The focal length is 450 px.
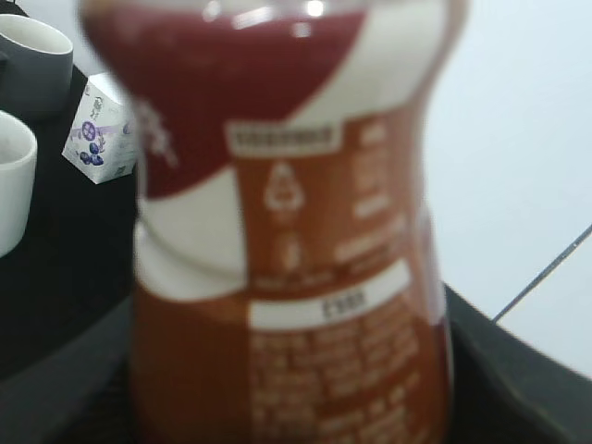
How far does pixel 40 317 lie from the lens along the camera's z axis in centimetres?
40.4

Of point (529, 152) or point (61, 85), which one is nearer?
point (529, 152)

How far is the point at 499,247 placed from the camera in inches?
19.07

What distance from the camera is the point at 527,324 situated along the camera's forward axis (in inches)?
19.65

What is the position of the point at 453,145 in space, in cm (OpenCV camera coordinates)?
(16.0, -6.1, 46.9)

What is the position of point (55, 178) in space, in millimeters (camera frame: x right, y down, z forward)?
(-298, -32, 563)

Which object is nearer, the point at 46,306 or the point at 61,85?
the point at 46,306

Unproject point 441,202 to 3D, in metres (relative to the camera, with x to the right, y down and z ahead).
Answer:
(0.155, -0.003, 0.492)

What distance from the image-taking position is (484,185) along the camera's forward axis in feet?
1.547

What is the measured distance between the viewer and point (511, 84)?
43.1 centimetres

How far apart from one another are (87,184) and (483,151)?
0.470 metres

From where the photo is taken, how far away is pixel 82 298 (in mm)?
438

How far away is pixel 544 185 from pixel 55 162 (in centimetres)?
57.2

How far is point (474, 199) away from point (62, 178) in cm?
48.6

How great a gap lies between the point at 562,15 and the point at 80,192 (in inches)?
21.43

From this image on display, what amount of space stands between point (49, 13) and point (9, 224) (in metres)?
0.476

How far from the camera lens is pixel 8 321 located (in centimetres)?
38.9

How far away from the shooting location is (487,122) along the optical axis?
450mm

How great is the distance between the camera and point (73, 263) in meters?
0.468

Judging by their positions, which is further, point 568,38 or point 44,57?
point 44,57

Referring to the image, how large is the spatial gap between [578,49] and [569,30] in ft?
0.062
